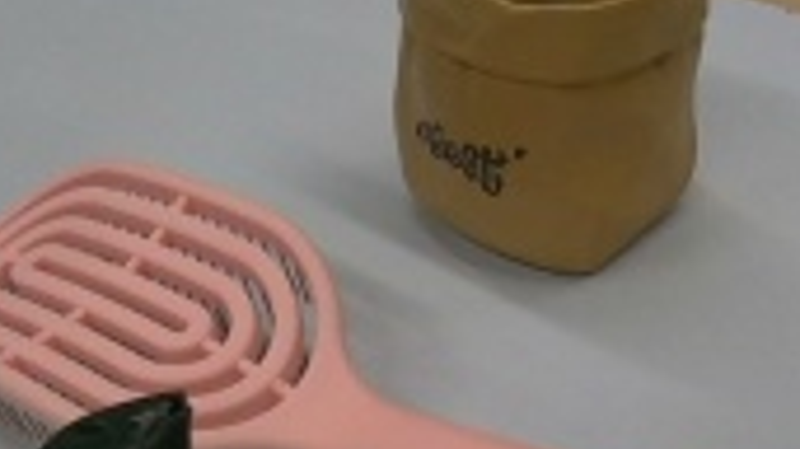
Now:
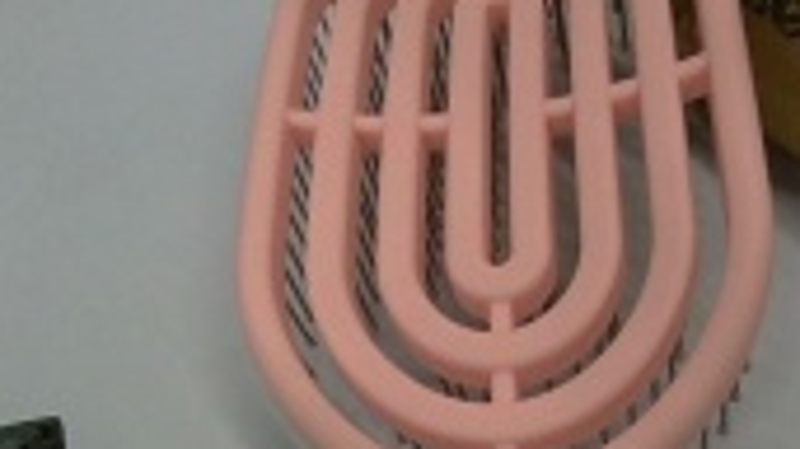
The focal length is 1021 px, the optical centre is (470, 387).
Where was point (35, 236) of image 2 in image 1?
out of view
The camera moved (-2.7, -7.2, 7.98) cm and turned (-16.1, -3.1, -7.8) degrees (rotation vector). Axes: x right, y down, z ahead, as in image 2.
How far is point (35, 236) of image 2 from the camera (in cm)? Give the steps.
Same point in image 1: out of view, so can't triangulate
Depth ~ 18.4 cm
